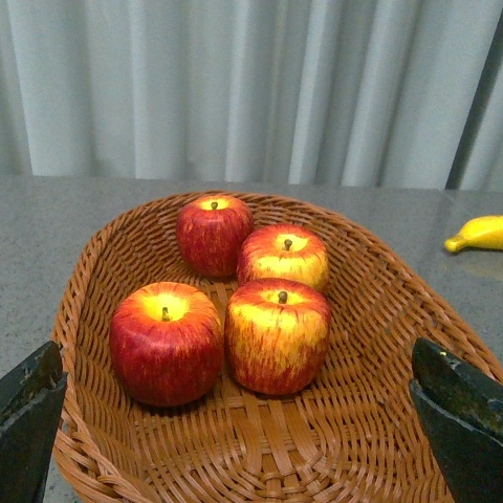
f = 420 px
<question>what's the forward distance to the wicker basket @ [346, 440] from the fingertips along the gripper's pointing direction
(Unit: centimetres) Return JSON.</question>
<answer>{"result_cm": 7.6}</answer>
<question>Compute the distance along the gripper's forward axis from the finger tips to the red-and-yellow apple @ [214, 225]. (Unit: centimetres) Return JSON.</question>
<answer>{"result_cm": 23.2}</answer>
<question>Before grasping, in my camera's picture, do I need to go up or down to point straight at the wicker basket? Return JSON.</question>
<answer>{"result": "down"}</answer>
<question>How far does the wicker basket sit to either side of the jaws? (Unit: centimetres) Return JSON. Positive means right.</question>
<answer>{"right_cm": 8.0}</answer>
